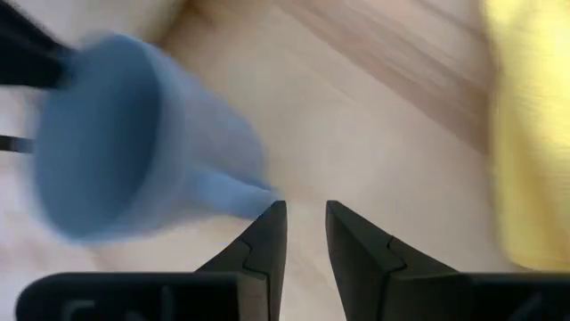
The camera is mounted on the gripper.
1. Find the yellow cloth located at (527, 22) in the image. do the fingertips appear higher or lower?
Lower.
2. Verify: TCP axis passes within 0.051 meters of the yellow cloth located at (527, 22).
No.
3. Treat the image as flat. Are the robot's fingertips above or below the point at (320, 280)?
Above.
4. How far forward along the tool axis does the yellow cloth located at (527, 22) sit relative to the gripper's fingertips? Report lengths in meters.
0.036
